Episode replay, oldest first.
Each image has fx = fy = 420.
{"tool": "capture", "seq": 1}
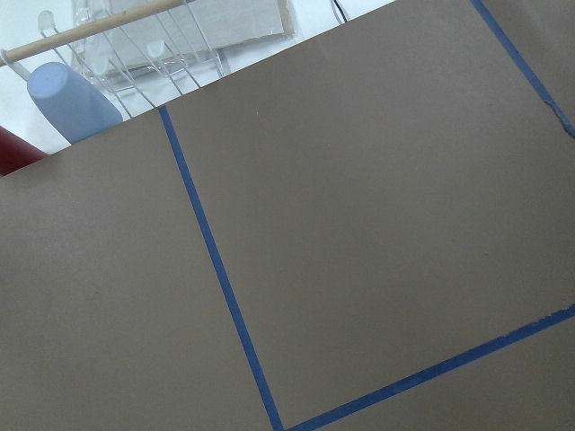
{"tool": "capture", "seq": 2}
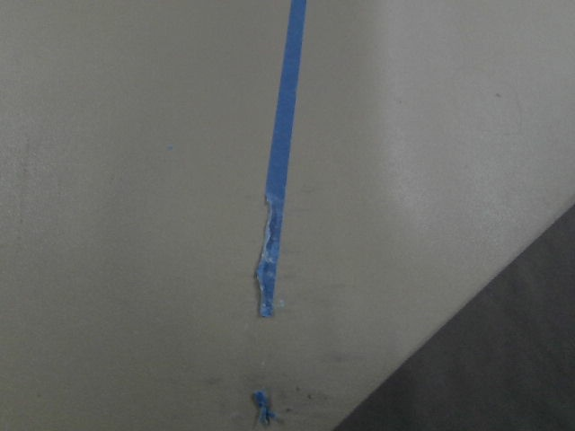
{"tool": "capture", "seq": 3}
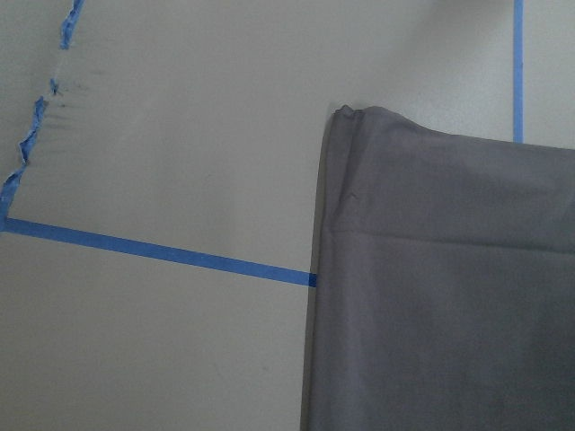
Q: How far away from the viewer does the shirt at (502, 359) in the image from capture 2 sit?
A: Around 176 millimeters.
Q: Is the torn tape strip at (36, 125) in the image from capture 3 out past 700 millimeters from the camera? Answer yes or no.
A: No.
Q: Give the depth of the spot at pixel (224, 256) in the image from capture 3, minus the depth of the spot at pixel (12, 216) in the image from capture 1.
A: -198 millimeters.
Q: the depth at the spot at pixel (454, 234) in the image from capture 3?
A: Around 346 millimeters.
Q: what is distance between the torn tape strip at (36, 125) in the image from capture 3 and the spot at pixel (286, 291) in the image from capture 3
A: Around 225 millimeters.
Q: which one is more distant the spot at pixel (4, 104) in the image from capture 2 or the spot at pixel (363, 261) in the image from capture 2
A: The spot at pixel (4, 104) in the image from capture 2.
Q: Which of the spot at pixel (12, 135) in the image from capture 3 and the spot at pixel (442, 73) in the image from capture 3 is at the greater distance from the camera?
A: The spot at pixel (442, 73) in the image from capture 3.
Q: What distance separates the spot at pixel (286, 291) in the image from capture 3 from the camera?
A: Around 313 millimeters.
